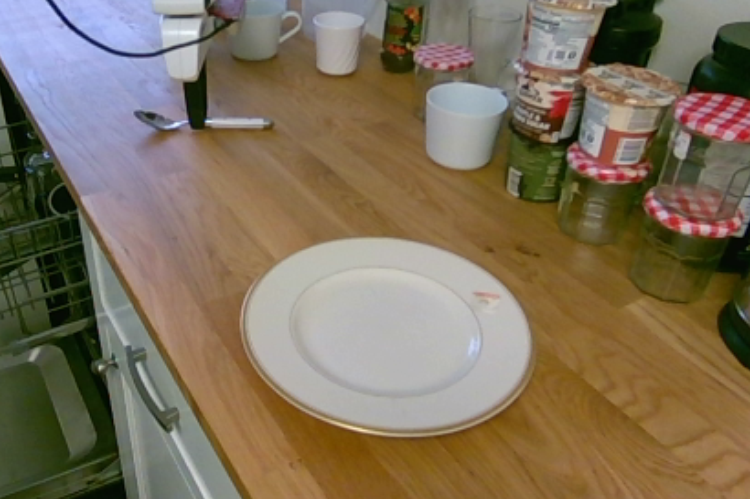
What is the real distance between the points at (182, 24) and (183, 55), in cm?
3.6
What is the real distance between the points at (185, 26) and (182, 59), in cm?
3.9
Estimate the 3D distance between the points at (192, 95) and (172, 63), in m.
0.09
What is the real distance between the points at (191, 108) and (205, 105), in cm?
7.2
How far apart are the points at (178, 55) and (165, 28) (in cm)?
3.5
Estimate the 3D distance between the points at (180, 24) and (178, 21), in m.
0.006
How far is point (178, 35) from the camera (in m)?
0.84
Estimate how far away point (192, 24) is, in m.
0.84
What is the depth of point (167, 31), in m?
0.84
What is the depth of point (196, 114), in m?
0.95
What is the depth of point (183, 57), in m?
0.85
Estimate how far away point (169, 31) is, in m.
0.84
